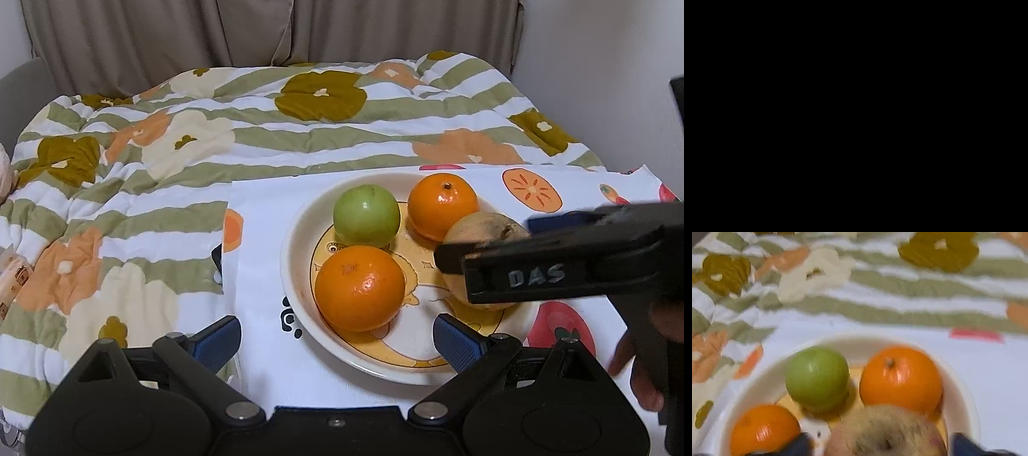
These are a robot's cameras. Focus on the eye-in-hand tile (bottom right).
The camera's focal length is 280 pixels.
How far are the green apple at column 817, row 378 and the cream plate at column 966, row 400 from each other? Answer: about 11.2 cm
width of the green apple at column 817, row 378? Answer: about 5.6 cm
How far does the green apple at column 817, row 378 lie from the point of view of this shot? Answer: about 20.8 cm
